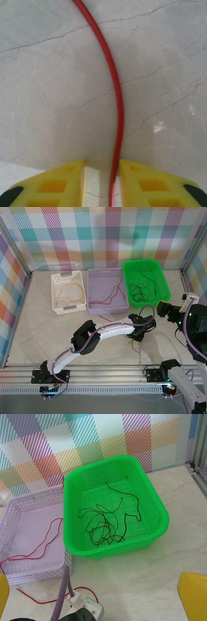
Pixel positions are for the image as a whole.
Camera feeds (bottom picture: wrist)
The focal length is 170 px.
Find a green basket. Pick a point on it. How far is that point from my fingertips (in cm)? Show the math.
Where the fingertips would meet: pixel (92, 581), depth: about 9.3 cm
Green basket: pixel (156, 506), depth: about 42.6 cm
Forward = object depth - fingertip depth = 42.6 - 9.3 = 33.3 cm
Right of the fingertips: about 16.7 cm
Down from the fingertips: about -6.3 cm
Straight-line distance = sqrt(forward^2 + right^2 + down^2) = sqrt(33.3^2 + 16.7^2 + (-6.3)^2) = 37.8 cm
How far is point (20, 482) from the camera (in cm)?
72.1
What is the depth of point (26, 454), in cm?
62.6
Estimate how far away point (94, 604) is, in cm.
31.1
